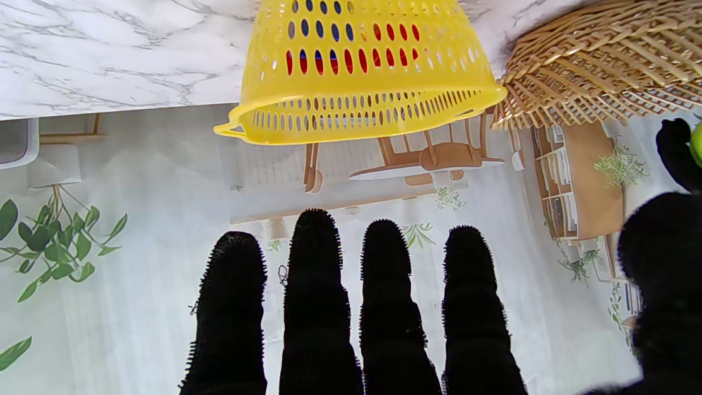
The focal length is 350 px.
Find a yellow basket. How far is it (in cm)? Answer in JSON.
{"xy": [368, 68], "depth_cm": 16.5}
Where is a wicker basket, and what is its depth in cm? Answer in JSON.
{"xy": [666, 49], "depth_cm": 23.0}
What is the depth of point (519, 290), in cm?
81.4
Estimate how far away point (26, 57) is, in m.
0.22
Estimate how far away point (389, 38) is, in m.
0.17
